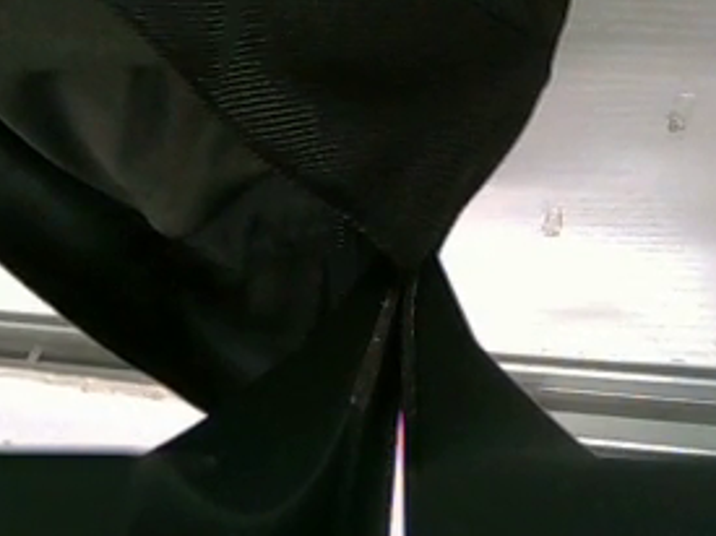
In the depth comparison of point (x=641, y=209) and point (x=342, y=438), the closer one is point (x=342, y=438).
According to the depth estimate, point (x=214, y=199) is 0.21 m from the camera.
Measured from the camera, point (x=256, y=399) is 0.09 m away.
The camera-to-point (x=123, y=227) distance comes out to 0.23 m.
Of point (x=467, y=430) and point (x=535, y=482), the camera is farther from point (x=467, y=430).
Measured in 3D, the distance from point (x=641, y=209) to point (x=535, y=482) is 0.22 m.
